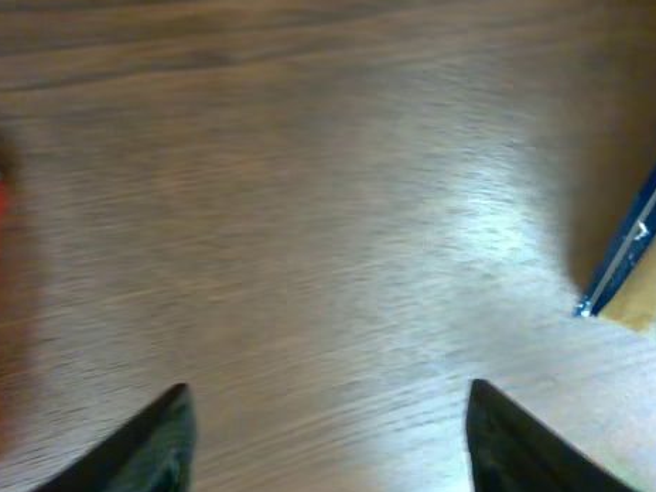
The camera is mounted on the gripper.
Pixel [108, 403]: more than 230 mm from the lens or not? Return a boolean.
False
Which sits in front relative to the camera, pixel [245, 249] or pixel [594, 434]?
Pixel [245, 249]
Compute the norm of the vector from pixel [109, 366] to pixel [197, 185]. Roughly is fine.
Approx. 67 mm
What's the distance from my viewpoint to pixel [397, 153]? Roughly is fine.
Approx. 132 mm
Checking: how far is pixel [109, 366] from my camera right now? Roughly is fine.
Approx. 143 mm
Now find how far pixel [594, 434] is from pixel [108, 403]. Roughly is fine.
Approx. 262 mm
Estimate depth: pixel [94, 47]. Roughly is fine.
Approx. 98 mm
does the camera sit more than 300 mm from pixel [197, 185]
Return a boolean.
False
